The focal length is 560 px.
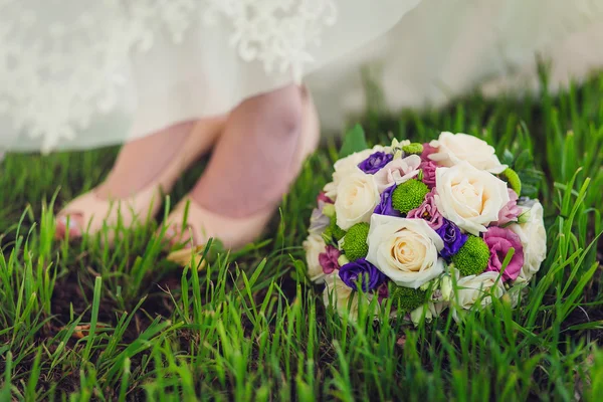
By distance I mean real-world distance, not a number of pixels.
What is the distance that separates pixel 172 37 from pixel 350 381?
655mm

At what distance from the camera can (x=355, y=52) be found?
55.4 inches

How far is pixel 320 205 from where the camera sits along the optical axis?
0.88 m

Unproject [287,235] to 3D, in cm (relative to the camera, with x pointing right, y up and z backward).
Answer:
(-2, -6, -101)

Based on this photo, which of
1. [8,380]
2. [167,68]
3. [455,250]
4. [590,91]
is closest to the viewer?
[8,380]

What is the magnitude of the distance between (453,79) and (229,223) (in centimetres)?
74

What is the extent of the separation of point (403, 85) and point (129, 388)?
1.04 meters

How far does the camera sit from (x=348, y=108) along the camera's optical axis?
1524 mm

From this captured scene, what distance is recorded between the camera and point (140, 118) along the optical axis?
41.4 inches

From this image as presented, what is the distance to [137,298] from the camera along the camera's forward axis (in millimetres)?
911

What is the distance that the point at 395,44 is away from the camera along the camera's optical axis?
1424 millimetres

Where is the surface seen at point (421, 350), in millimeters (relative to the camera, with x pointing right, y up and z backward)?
(152, -189, -716)

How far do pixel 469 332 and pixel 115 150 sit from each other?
105 centimetres

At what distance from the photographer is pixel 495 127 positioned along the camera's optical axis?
134 cm

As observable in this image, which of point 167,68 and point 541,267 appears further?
point 167,68

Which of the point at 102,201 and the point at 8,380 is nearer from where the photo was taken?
the point at 8,380

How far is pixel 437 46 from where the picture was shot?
1376mm

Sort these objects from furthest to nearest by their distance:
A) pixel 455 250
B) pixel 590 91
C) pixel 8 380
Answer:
pixel 590 91 > pixel 455 250 > pixel 8 380

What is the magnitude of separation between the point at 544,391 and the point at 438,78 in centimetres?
95

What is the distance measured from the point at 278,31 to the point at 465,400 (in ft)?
2.01

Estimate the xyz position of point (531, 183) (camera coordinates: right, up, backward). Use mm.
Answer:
(371, 28, -911)

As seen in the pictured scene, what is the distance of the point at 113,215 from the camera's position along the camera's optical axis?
1065 mm
